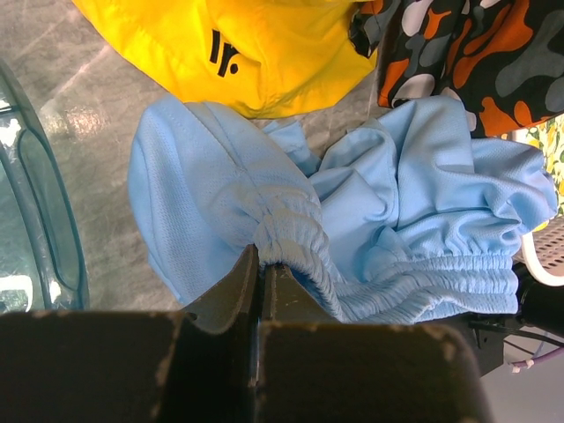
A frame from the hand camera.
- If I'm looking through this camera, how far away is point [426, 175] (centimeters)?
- Approximately 26.4 centimeters.
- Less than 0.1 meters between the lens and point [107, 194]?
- no
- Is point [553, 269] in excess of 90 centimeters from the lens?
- no
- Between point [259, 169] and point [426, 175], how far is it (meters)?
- roughly 0.150 meters
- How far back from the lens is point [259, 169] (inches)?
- Depth: 7.0 inches.
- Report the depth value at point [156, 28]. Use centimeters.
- It's about 24.2 centimeters away.
